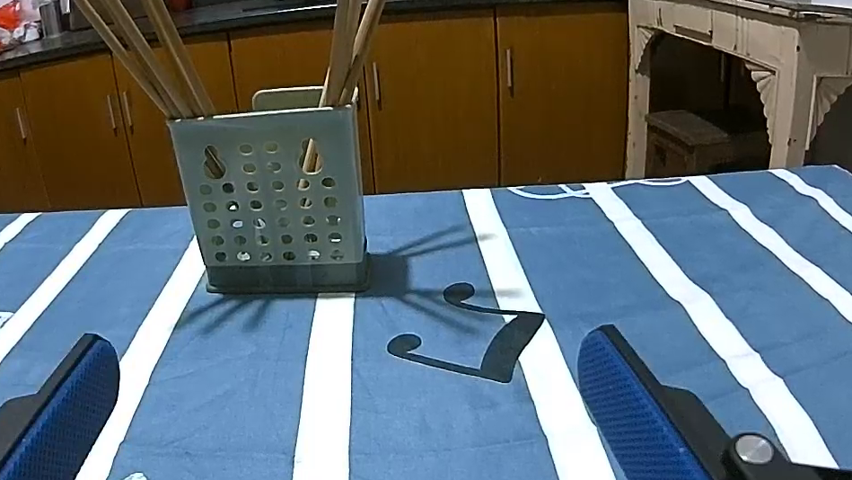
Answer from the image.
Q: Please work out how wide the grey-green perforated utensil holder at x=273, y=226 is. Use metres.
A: 0.131 m
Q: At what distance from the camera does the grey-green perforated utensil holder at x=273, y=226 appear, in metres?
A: 0.408 m
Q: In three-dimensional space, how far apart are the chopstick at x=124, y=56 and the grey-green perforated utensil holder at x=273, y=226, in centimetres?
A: 16.4 cm
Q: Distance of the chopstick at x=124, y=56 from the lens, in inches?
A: 13.6 in
